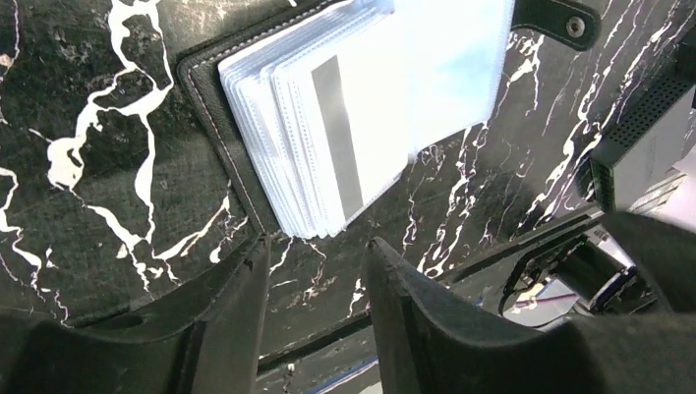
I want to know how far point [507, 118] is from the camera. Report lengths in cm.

In camera coordinates, point [507, 118] has a depth of 29.0 cm.

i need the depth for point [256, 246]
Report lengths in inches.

Point [256, 246] has a depth from the camera of 5.0 in.

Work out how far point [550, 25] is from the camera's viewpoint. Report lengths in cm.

In camera coordinates, point [550, 25] has a depth of 21.9 cm.

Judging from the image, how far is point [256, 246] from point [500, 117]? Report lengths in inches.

A string stretched from point [256, 246] to point [500, 117] would measure 8.4 in.

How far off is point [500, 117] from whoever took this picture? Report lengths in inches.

The camera is separated from point [500, 117] by 11.2 in.

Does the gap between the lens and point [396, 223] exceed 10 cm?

Yes.

